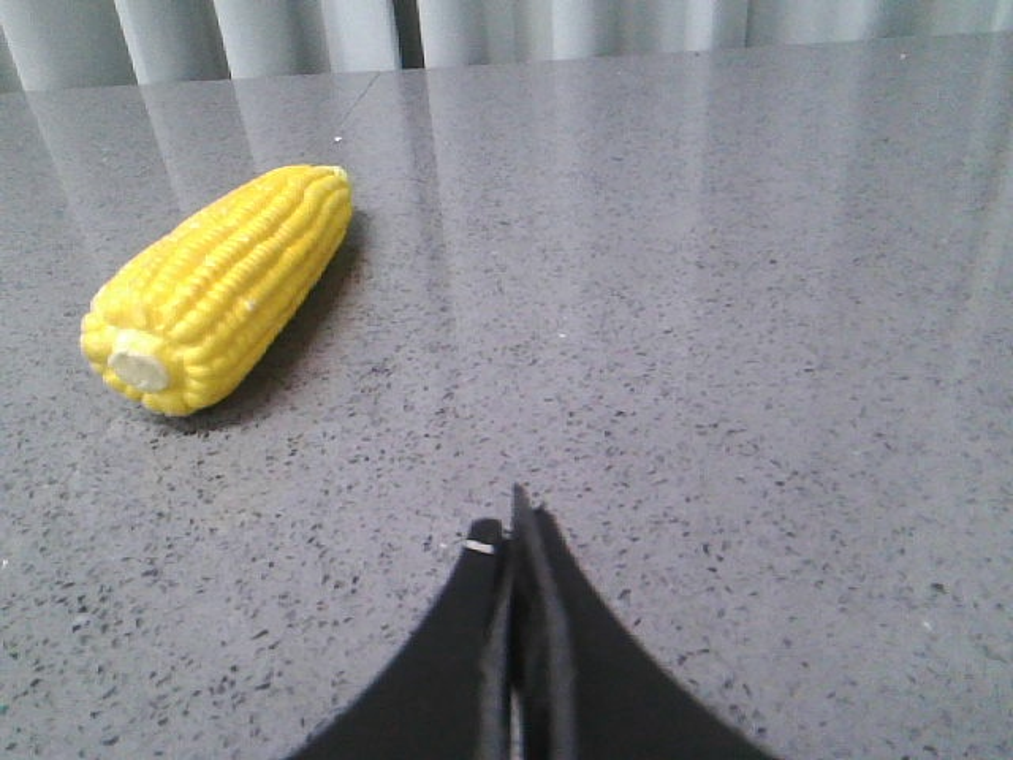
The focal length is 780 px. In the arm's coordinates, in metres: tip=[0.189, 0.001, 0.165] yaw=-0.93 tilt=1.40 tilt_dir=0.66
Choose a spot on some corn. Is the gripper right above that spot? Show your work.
Corn: at (222, 288)
Where the gripper would land: below the image
Offset right in the image ≈ -0.092 m
Offset up in the image ≈ 0.139 m
Image right, in the arm's axes = (cos(yaw), sin(yaw)) = (cos(-0.93), sin(-0.93)) = (0.598, -0.802)
Image up, in the arm's axes = (-sin(yaw), cos(yaw)) = (0.802, 0.598)
Move = offset right × image right + offset up × image up = -0.092 × (0.598, -0.802) + 0.139 × (0.802, 0.598) = (0.056, 0.157) m
Goal = tip + move = (0.189, 0.001) + (0.056, 0.157) = (0.245, 0.158) m
Length of the move = √(0.056² + 0.157²) = 0.167 m
Lined up (within 0.02 m)? 0.167 ≥ 0.02, so no
